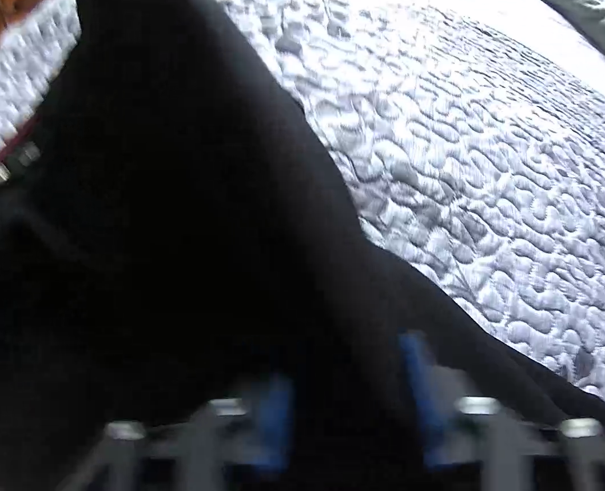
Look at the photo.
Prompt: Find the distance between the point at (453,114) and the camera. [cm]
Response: The depth is 26.3 cm.

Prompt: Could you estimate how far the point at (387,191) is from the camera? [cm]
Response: 21.3 cm or so.

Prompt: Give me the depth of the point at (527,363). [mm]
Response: Looks like 174 mm.

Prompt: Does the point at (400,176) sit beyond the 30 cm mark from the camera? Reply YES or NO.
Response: NO

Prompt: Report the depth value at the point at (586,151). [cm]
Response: 29.1 cm, roughly.

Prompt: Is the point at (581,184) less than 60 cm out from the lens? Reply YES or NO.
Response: YES

